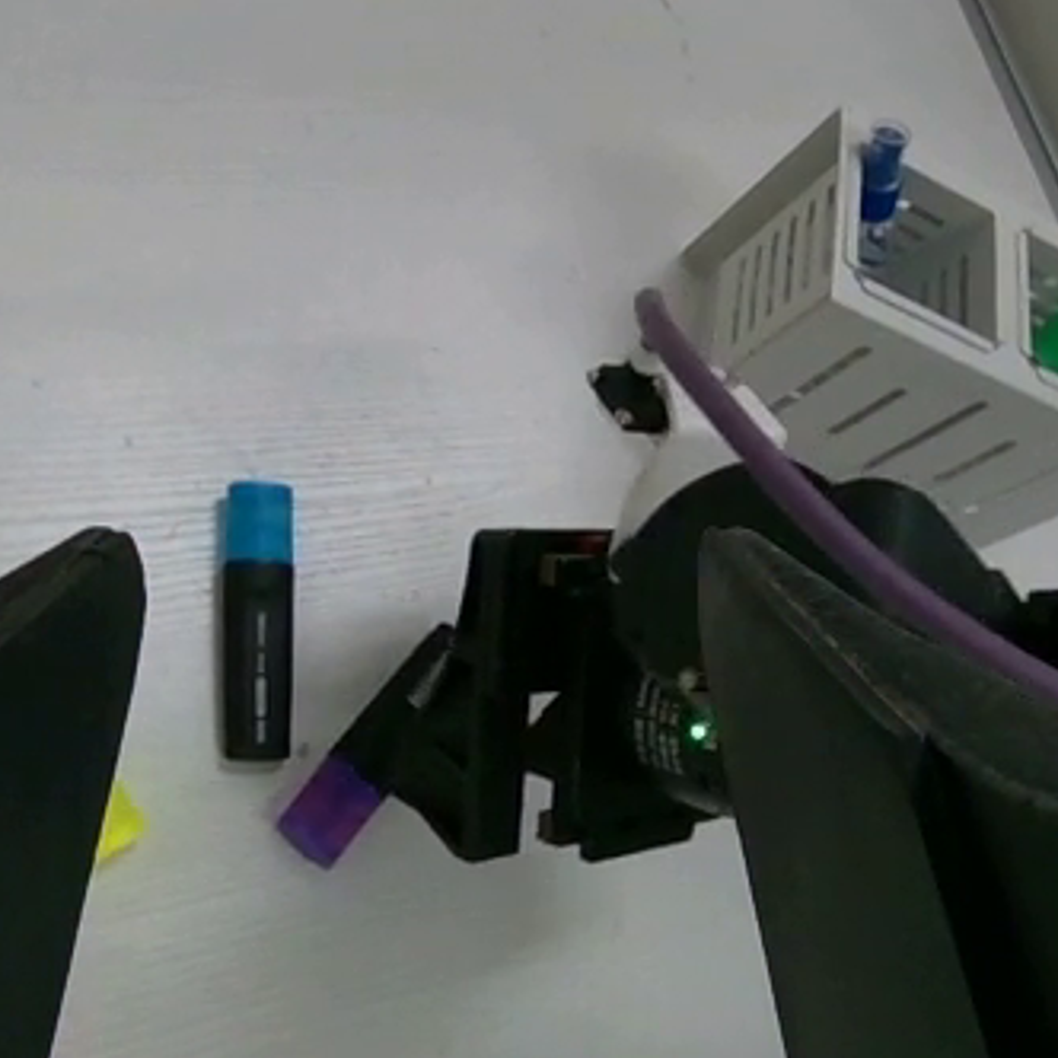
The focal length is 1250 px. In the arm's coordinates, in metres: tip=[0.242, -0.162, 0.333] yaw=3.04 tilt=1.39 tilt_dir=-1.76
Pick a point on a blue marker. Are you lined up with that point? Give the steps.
Blue marker: pixel (884, 144)
Spot straight below the gripper: (56, 877)
Offset right in the image ~ 0.276 m
Offset up in the image ~ 0.282 m
Image right, in the arm's axes = (cos(yaw), sin(yaw)) = (cos(3.04), sin(3.04)) = (-0.995, 0.101)
Image up, in the arm's axes = (-sin(yaw), cos(yaw)) = (-0.101, -0.995)
Move = offset right * image right + offset up * image up = 0.276 * (-0.995, 0.101) + 0.282 * (-0.101, -0.995) = (-0.303, -0.253) m
Goal = tip + move = (0.242, -0.162) + (-0.303, -0.253) = (-0.061, -0.415) m
Distance to move = sqrt((-0.303)**2 + (-0.253)**2) = 0.395 m
Lined up (within 0.02 m)? 0.395 >= 0.02, so no
